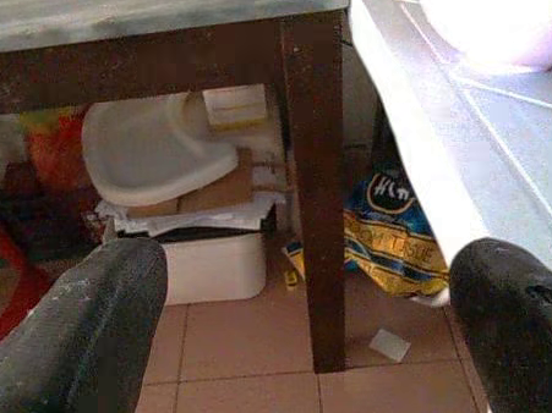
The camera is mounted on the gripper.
How far away from the viewer does the spot at pixel (405,240) sit?
a) 0.45 metres
b) 0.88 metres
Answer:
b
How far are the spot at pixel (405,240) and the spot at pixel (523,274) from each other?
a) 1.46 metres
b) 0.82 metres
Answer:
b
Order the spot at pixel (432,75) and the spot at pixel (315,12) by distance to the camera: which is closest?
a) the spot at pixel (432,75)
b) the spot at pixel (315,12)
Answer:
a
I'd like to know the distance between the spot at pixel (338,240) and the spot at pixel (432,75).
a) 0.73 metres
b) 0.42 metres
Answer:
b
Measure the spot at pixel (315,12) to the spot at pixel (394,340), straight line.
a) 1.15 metres
b) 0.69 metres
c) 0.41 metres
Answer:
b
